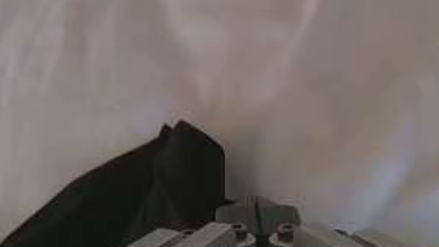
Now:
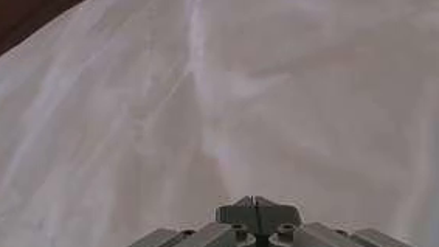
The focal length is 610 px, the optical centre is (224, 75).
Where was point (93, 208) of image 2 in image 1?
[45, 49]
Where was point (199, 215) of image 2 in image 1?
[139, 31]
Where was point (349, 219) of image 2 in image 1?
[270, 2]
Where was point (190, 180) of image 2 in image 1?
[129, 4]
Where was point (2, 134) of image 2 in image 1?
out of view
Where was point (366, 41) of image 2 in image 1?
out of view
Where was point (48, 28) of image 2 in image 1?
out of view
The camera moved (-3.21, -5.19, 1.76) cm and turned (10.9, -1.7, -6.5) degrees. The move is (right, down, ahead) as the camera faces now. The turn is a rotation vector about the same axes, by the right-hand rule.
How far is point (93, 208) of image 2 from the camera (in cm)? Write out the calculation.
Match in image 1: (45, 49)
Lens distortion: small
Corrected for the turn = (45, 49) rotated by (-10.9, 1.7, 6.5) degrees = (61, 146)
Parallax in y = 146 - 208 = -62 px
Pixels from centre = 146 - 75 = 71 px
Depth = (focal length * move down - pixels from centre * move ahead) / parallax = (610 * (-5.19) - 71 * 1.76) / (-62) = (-3165.9 - 124.96) / (-62) = -3290.86 / (-62) = 53.1 cm
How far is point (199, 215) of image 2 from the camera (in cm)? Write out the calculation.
Match in image 1: (139, 31)
Lens distortion: small
Corrected for the turn = (139, 31) rotated by (-10.9, 1.7, 6.5) degrees = (156, 139)
Parallax in y = 139 - 215 = -76 px
Pixels from centre = 139 - 75 = 64 px
Depth = (focal length * move down - pixels from centre * move ahead) / parallax = (610 * (-5.19) - 64 * 1.76) / (-76) = (-3165.9 - 112.64) / (-76) = -3278.54 / (-76) = 43.1 cm
